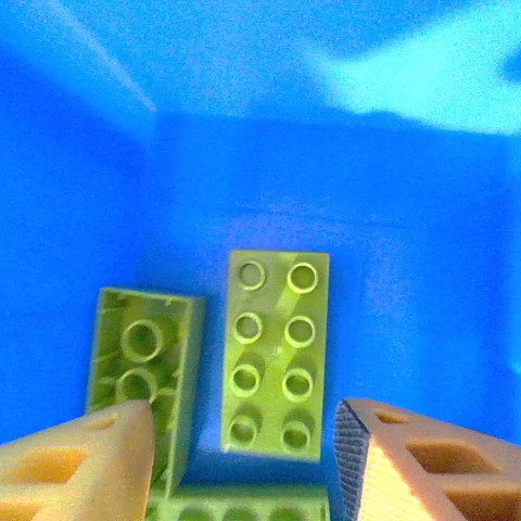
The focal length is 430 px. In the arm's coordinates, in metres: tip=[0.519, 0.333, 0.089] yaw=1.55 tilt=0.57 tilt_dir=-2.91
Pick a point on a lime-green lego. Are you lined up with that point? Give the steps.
Lime-green lego: at (278, 288)
Going straight down, the gripper lands at: (266, 383)
Error right in the picture ≈ 0.004 m
Error up in the picture ≈ 0.031 m
Picture right, in the arm's axes = (cos(yaw), sin(yaw)) = (cos(1.55), sin(1.55)) = (0.021, 1.000)
Picture up, in the arm's axes = (-sin(yaw), cos(yaw)) = (-1.000, 0.021)
Move = error right × picture right + error up × picture up = 0.004 × (0.021, 1.000) + 0.031 × (-1.000, 0.021) = (-0.031, 0.005) m
New position = tip + move = (0.519, 0.333) + (-0.031, 0.005) = (0.488, 0.338) m
Length of the move = √((-0.031)² + 0.005²) = 0.031 m
Lined up (within 0.02 m)? 0.031 ≥ 0.02, so no
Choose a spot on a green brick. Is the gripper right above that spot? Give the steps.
Green brick: at (232, 504)
Going straight down, the gripper lands at: (266, 383)
Error right in the picture ≈ -0.011 m
Error up in the picture ≈ -0.039 m
Picture right, in the arm's axes = (cos(yaw), sin(yaw)) = (cos(1.55), sin(1.55)) = (0.021, 1.000)
Picture up, in the arm's axes = (-sin(yaw), cos(yaw)) = (-1.000, 0.021)
Move = error right × picture right + error up × picture up = -0.011 × (0.021, 1.000) + (-0.039) × (-1.000, 0.021) = (0.039, -0.012) m
New position = tip + move = (0.519, 0.333) + (0.039, -0.012) = (0.558, 0.321) m
Length of the move = √(0.039² + (-0.012)²) = 0.041 m
Lined up (within 0.02 m)? 0.041 ≥ 0.02, so no
